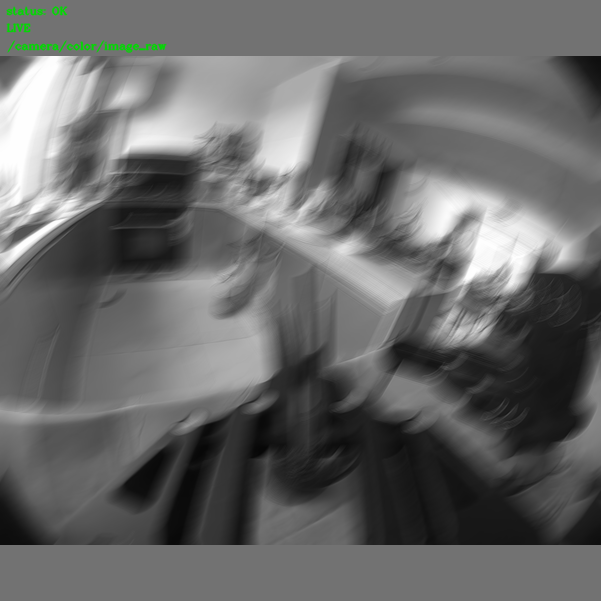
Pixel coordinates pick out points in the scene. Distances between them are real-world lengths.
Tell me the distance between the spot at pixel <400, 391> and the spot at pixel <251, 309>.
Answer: 1.45 m
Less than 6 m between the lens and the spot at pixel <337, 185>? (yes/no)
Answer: Yes
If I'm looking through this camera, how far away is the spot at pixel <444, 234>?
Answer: 5.03 m
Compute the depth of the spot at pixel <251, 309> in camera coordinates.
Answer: 1.74 m
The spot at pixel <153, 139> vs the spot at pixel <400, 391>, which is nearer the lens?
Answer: The spot at pixel <400, 391>
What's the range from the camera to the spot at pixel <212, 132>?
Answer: 1.94 m
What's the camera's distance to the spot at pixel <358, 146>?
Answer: 3.05 m
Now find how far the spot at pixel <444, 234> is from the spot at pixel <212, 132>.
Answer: 5.60 m
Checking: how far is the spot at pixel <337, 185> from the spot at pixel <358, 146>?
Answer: 0.78 m
